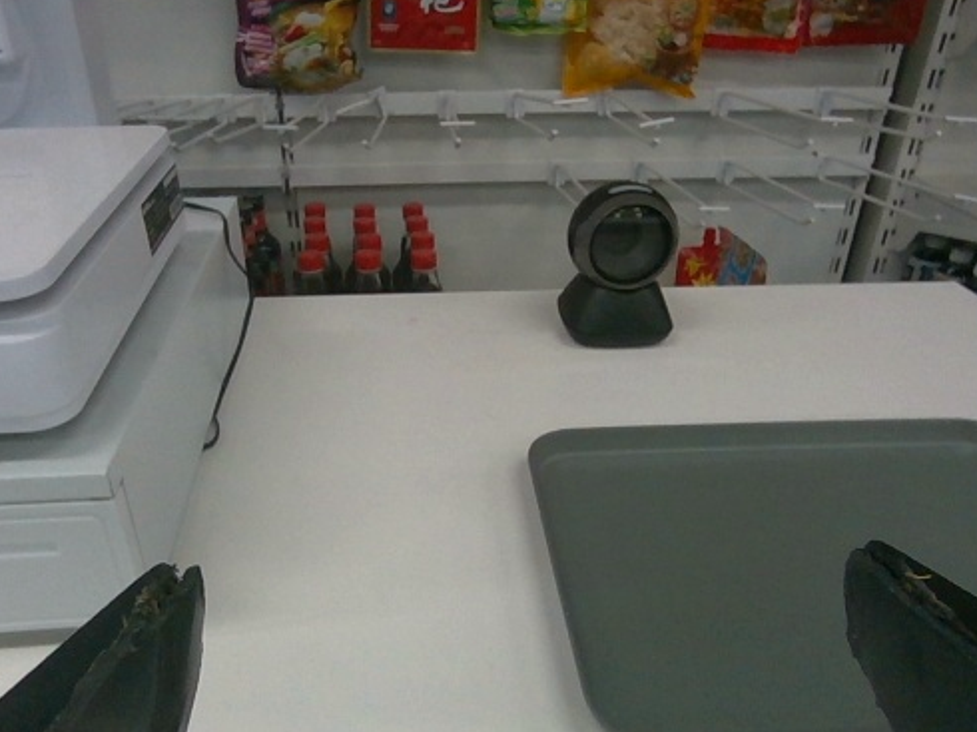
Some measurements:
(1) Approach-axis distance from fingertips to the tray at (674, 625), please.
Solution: 0.222 m
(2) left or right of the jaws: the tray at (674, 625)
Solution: right
